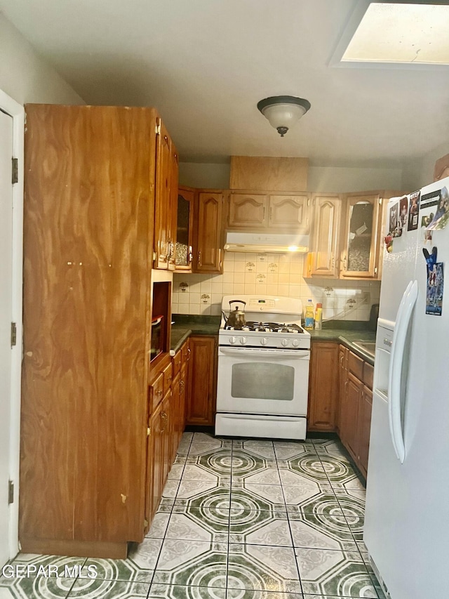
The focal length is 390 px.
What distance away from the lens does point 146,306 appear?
1.82m

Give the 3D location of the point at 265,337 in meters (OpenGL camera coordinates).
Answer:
(0.34, -0.31, -3.20)

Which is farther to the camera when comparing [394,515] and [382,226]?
[382,226]

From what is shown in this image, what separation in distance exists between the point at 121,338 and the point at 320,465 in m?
1.93

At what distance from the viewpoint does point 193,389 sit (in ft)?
11.1

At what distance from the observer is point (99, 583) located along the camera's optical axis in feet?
5.70

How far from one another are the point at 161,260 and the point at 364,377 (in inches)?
62.9

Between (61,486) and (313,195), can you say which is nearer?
(61,486)

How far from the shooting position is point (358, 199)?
3361 millimetres

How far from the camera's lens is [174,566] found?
1.85m

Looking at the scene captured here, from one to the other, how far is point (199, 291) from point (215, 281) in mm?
185

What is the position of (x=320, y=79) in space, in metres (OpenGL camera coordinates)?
(0.50, 1.15, -2.04)

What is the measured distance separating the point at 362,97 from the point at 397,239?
1027 mm

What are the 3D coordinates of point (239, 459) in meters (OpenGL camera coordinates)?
(0.11, -1.21, -2.96)

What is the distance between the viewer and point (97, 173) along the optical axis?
5.83 ft

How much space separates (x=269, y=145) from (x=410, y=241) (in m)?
1.88

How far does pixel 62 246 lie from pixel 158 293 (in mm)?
921

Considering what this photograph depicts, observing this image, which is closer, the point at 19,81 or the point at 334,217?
the point at 19,81

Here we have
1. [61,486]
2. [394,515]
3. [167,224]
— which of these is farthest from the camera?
[167,224]

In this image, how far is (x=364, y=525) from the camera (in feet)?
6.38

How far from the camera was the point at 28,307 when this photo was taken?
1.82m

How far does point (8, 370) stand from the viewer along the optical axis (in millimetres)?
1747

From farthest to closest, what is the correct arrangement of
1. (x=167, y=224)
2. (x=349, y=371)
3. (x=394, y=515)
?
1. (x=349, y=371)
2. (x=167, y=224)
3. (x=394, y=515)
